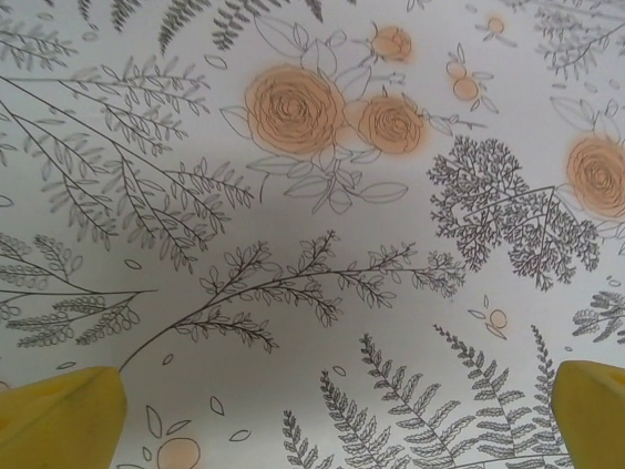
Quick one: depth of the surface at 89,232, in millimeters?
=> Roughly 147 mm.
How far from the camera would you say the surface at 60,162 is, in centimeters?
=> Roughly 15.1 cm.
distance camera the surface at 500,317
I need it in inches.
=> Roughly 6.7 in.
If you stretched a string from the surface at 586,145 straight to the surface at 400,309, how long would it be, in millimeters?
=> Roughly 125 mm.
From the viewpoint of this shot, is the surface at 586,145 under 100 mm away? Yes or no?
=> No.
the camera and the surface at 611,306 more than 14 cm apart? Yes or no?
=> Yes.
